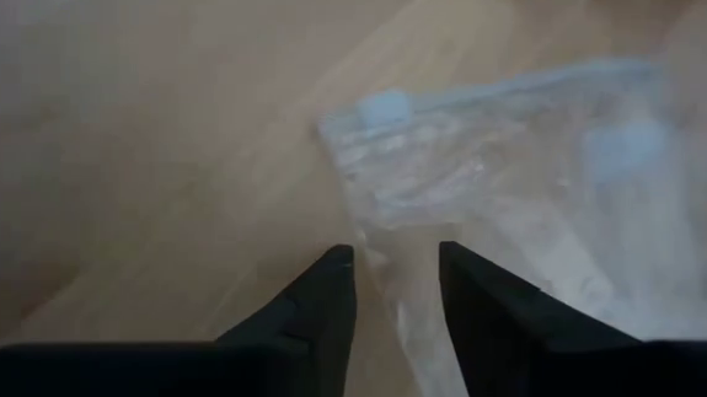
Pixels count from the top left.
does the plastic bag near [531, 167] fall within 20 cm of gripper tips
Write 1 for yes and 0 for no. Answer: 1
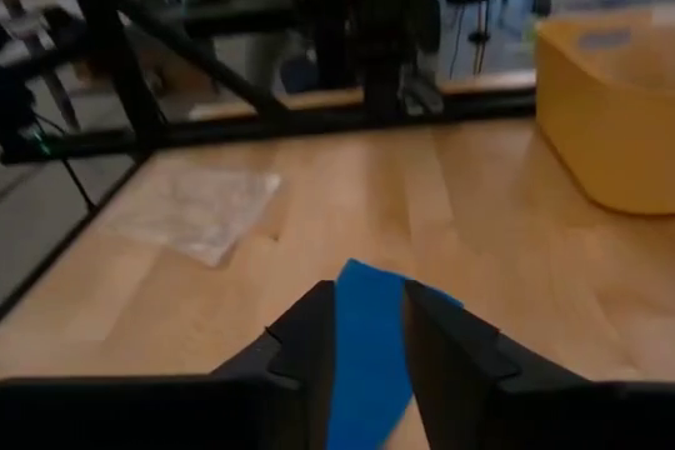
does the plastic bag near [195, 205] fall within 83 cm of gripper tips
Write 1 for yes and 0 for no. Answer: 1
